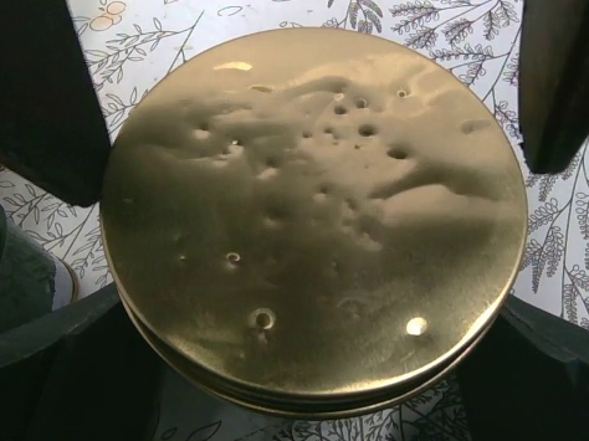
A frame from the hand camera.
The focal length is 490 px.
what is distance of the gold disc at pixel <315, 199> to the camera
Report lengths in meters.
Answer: 0.090 metres
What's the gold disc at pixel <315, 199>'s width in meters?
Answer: 0.077 metres
